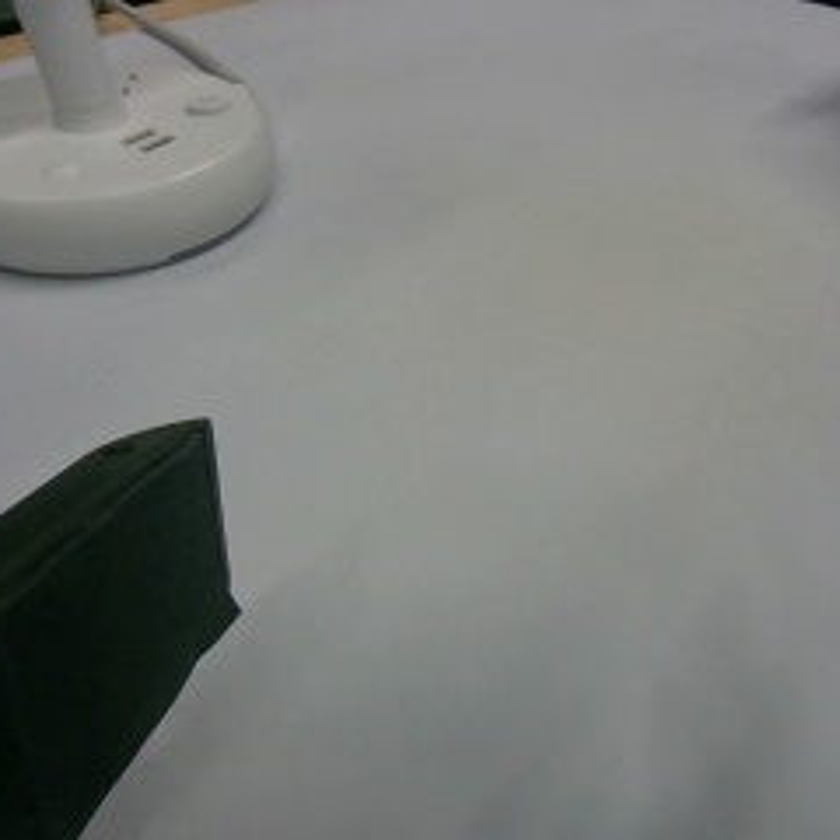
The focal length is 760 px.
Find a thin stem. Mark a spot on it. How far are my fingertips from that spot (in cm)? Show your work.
Where the fingertips would meet: at (590, 471), depth: about 11.4 cm
Thin stem: at (71, 61), depth: about 24.6 cm
Forward = object depth - fingertip depth = 24.6 - 11.4 = 13.2 cm
Right of the fingertips: about -15.8 cm
Down from the fingertips: about -12.5 cm
Total distance = sqrt(forward^2 + right^2 + down^2) = sqrt(13.2^2 + (-15.8)^2 + (-12.5)^2) = 24.1 cm
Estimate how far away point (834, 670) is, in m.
0.165
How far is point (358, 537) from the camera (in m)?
0.183
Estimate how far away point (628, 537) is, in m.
0.188
